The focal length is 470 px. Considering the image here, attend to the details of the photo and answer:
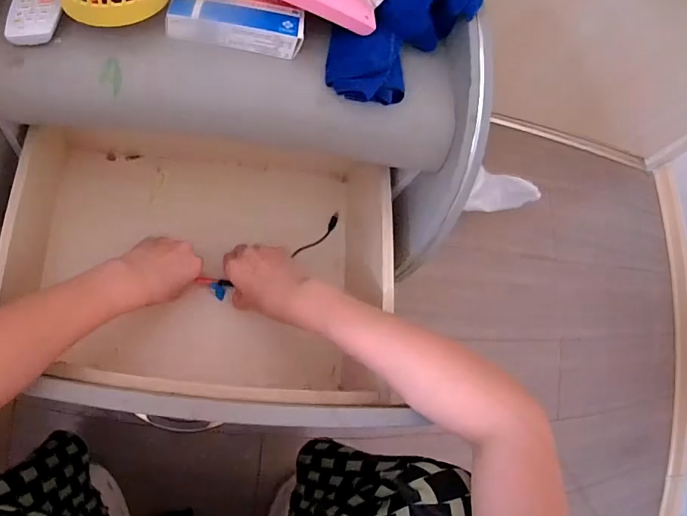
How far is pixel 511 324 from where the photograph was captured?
903mm

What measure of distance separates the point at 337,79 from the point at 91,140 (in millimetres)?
351

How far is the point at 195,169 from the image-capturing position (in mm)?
568

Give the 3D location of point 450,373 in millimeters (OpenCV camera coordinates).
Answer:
(87, 89, 355)

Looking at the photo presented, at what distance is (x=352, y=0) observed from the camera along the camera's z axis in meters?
0.352

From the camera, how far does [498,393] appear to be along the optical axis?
0.331 m

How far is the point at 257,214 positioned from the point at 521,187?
1.707ft

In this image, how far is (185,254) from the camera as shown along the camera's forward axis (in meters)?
0.463

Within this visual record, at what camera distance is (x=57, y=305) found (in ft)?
1.004

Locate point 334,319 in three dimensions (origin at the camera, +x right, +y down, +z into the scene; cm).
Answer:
(-0.7, 5.5, 42.4)

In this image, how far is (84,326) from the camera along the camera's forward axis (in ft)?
1.076

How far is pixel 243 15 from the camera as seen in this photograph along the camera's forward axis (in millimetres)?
349

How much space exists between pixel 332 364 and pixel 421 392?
0.209 meters

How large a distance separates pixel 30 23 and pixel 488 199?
2.517 ft

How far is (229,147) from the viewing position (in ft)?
1.910

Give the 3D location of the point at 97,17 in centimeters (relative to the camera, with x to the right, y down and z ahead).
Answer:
(-18.4, -19.0, 29.4)
